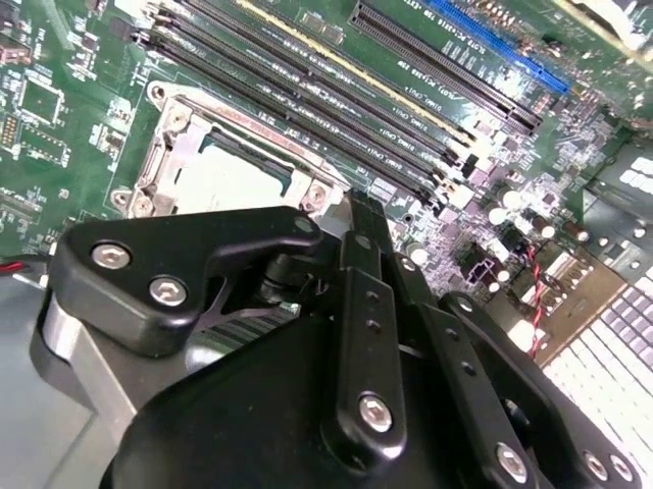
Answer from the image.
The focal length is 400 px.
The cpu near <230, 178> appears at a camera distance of 18.0 cm.
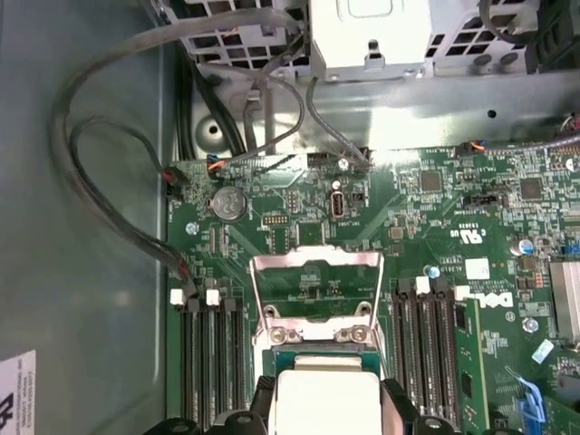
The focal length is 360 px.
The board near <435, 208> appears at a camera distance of 21.4 cm.
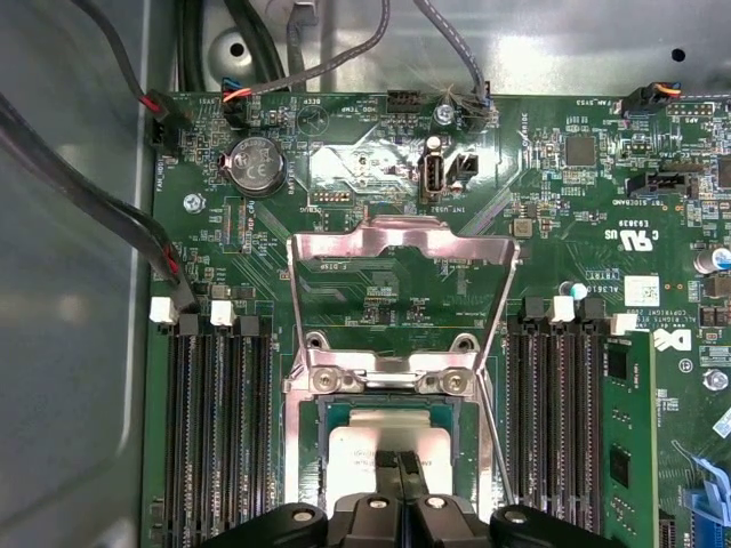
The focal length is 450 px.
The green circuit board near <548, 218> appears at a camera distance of 17.0 cm.
